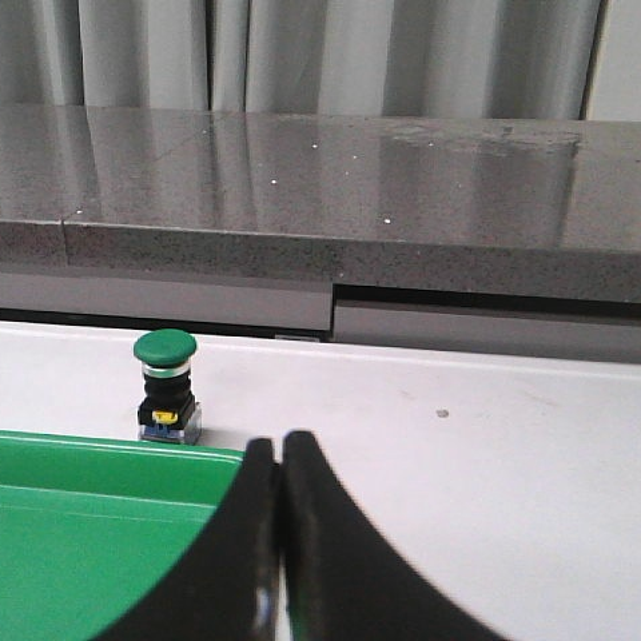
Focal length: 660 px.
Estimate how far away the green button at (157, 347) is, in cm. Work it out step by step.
Real span ≈ 3.6 cm
Endpoints: (134, 347), (195, 347)
Span in pixels = 195 - 134 = 61 px
Distance = focal length * real span / span in pixels = 660 * 3.6 / 61 = 39.0 cm
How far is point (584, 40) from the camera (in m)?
0.930
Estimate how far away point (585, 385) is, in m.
0.501
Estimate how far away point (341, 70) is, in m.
0.947
